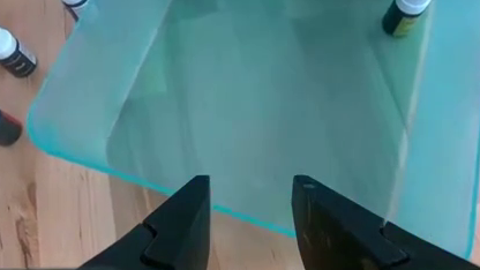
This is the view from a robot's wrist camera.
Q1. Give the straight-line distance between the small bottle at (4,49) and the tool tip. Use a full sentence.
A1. From the fingertips, the distance to the small bottle at (4,49) comes to 18.9 centimetres.

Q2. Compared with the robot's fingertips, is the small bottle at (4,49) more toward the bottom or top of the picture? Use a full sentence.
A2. The small bottle at (4,49) is closer to the top edge than the robot's fingertips.

